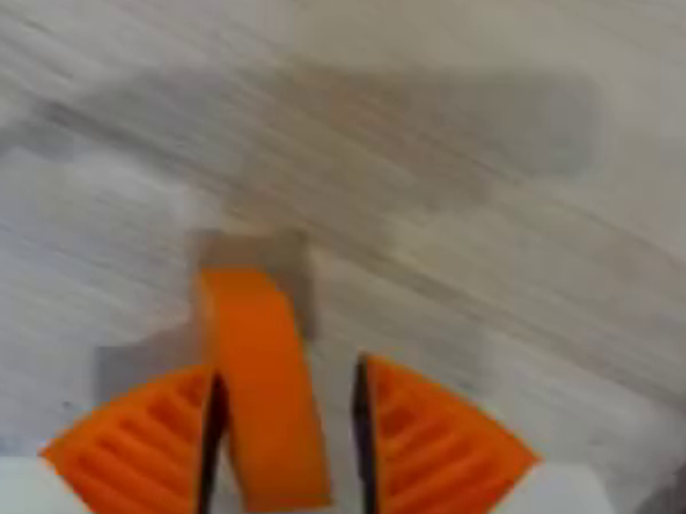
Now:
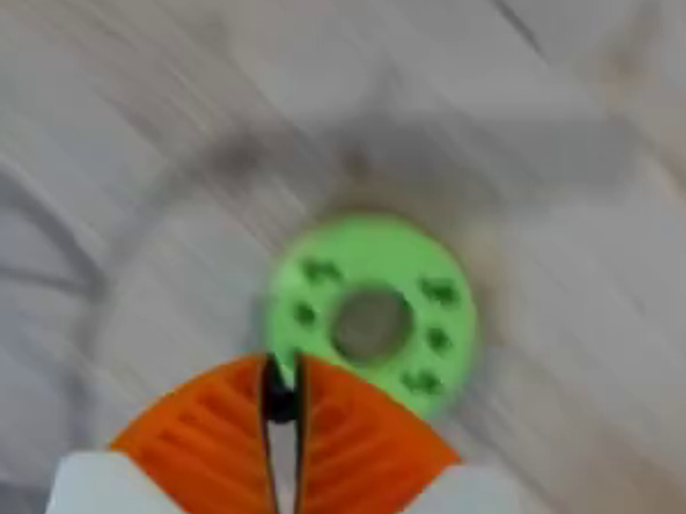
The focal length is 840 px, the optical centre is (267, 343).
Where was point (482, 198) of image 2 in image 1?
out of view
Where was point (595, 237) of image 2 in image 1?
out of view
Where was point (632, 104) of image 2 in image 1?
out of view
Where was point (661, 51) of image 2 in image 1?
out of view
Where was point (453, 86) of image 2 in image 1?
out of view
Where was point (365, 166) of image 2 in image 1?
out of view
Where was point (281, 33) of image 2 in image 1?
out of view
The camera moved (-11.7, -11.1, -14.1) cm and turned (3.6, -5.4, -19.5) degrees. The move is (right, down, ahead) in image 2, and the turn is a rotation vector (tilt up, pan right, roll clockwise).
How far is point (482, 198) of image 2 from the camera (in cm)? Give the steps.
In image 1: out of view, so can't triangulate
Estimated depth ≈ 36.3 cm
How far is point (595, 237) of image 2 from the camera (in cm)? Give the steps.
In image 1: out of view, so can't triangulate
Estimated depth ≈ 36.7 cm
